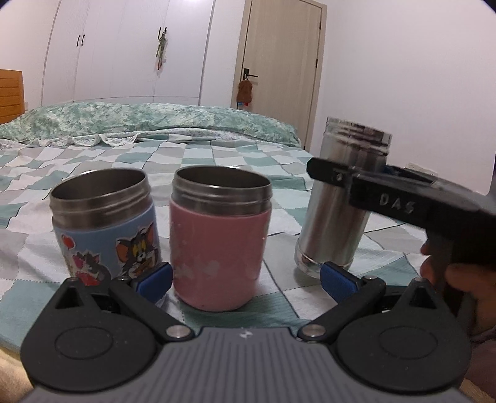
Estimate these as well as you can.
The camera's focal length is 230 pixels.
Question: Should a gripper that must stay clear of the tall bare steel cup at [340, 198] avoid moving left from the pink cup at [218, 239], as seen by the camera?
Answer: no

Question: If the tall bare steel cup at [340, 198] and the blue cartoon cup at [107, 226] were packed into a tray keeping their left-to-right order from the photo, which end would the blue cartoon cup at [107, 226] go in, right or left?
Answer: left

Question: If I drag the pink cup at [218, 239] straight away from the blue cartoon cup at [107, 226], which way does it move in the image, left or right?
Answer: right

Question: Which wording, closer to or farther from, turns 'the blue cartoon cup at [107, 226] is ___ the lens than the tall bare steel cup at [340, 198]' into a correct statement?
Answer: closer to

